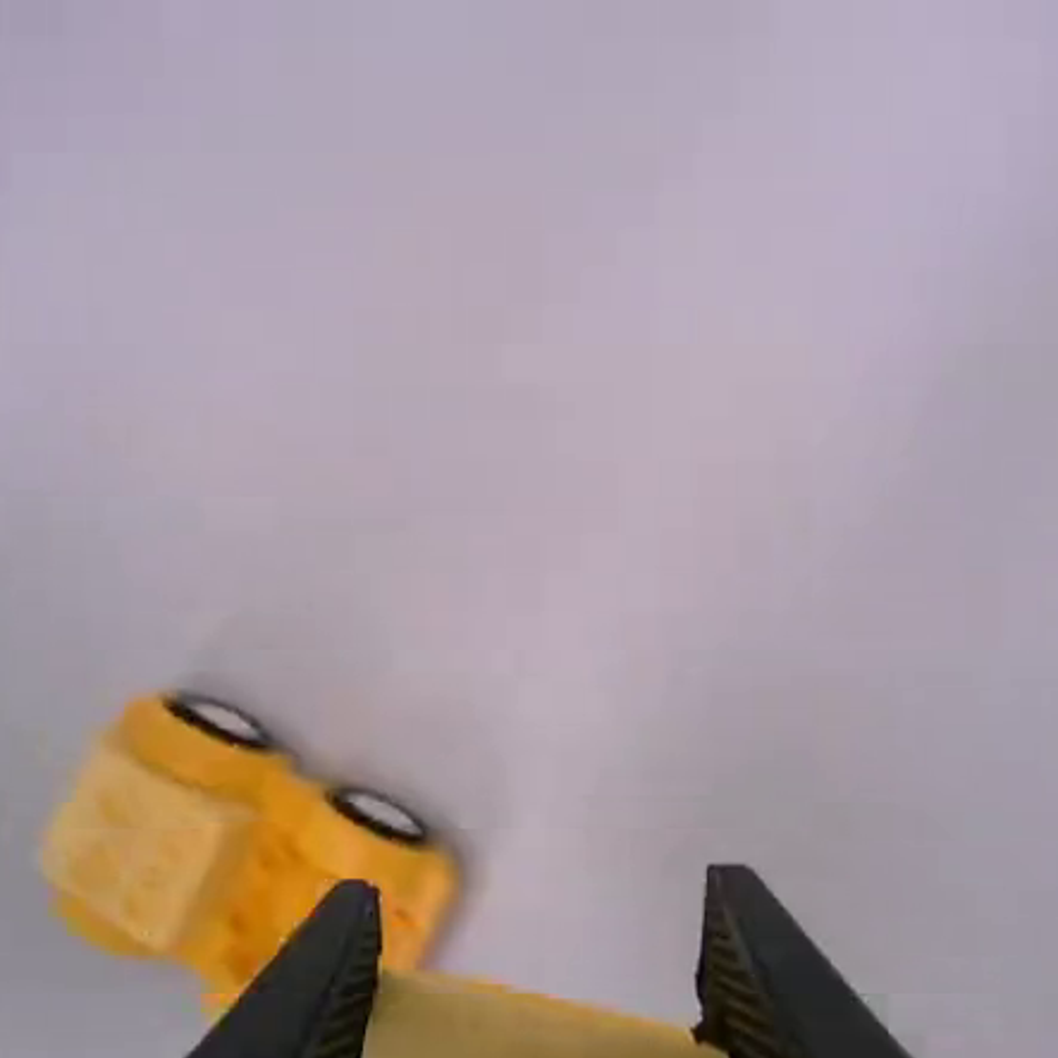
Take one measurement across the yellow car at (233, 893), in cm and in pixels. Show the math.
Real size ≈ 4.8 cm
Endpoints: (191, 968), (301, 775)
Size in pixels = √((301 - 191)² + (968 - 775)²) = 222 px
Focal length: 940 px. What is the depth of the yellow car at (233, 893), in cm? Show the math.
Depth = focal length · real size / size in pixels = 940 · 4.8 / 222 = 20.3 cm
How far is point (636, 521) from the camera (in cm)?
23.4
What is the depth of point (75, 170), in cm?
28.4
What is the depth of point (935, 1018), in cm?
20.5
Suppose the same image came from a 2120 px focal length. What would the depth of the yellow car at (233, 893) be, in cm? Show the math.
Depth = focal length · real size / size in pixels = 2120 · 4.8 / 222 = 45.8 cm
